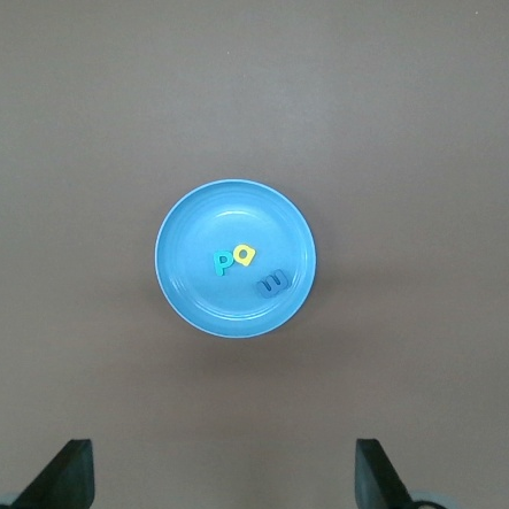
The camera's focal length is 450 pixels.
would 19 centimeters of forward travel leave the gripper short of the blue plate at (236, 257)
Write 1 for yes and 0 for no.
1
